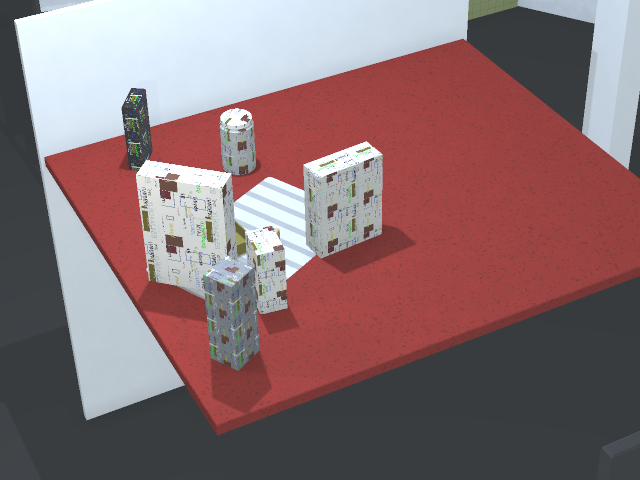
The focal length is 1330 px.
Operator: the depth at the box at x=231, y=312? Answer in m.
Robot: Roughly 2.63 metres.
Operator: Need depth of the point at x=168, y=376 from the camera. Answer in m.
Robot: Roughly 3.98 metres.
Operator: How far is the jar at x=237, y=142 from where the picture was taken? Answer in m.
Robot: Roughly 3.21 metres.
Operator: What's the 3D distance the box at x=231, y=312 to the point at x=133, y=120? Answer in m.
Robot: Roughly 0.77 metres.
